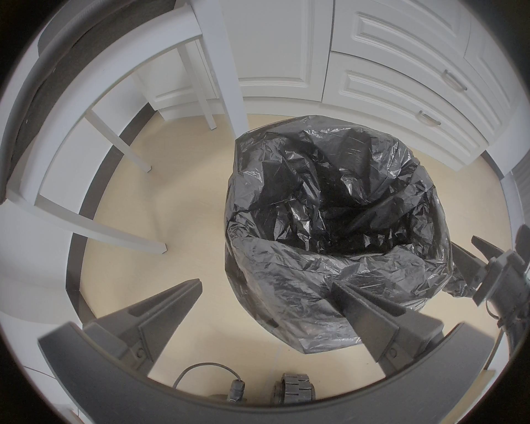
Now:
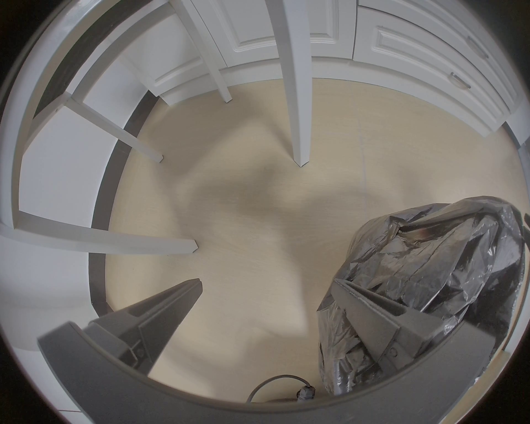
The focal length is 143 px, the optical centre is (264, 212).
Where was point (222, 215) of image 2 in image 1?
[190, 226]
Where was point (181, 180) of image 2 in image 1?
[163, 192]
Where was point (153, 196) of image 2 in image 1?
[137, 201]
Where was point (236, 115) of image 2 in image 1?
[217, 142]
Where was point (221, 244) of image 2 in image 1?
[185, 249]
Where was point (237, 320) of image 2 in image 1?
[190, 316]
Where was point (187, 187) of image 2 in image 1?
[166, 198]
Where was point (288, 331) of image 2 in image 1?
[231, 331]
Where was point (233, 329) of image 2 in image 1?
[187, 324]
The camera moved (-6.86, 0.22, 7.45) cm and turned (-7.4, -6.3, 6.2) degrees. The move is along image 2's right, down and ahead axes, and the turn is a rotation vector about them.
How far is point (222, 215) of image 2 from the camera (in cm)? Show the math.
Same point in image 1: (190, 226)
Lens distortion: too large to triangulate
Estimated depth ≈ 33.5 cm
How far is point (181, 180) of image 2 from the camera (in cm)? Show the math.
Same point in image 1: (163, 192)
Lens distortion: too large to triangulate
Estimated depth ≈ 39.2 cm
